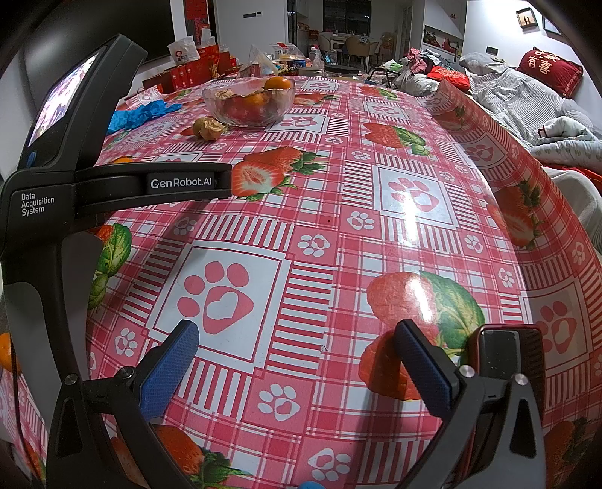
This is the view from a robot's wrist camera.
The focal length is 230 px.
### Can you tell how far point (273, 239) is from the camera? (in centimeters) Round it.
15

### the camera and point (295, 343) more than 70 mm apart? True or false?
true

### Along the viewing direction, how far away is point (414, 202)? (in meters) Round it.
0.17

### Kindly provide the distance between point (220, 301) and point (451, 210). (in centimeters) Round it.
20

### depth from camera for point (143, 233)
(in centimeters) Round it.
16

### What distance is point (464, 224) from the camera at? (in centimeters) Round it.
16

